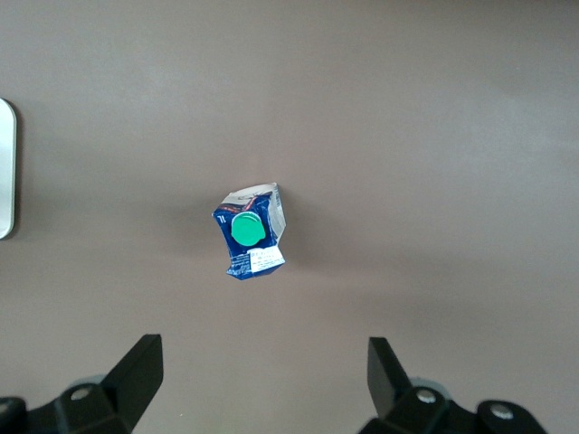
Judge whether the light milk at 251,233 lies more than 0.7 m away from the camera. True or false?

False.

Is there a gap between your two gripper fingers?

Yes, there is.

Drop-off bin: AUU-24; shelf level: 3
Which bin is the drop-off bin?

AUU-24

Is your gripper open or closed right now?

Open.

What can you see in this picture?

A small blue and white carton with a green cap sits on a plain greyish surface, with two black gripper fingers at the bottom and part of a white object at the left edge.

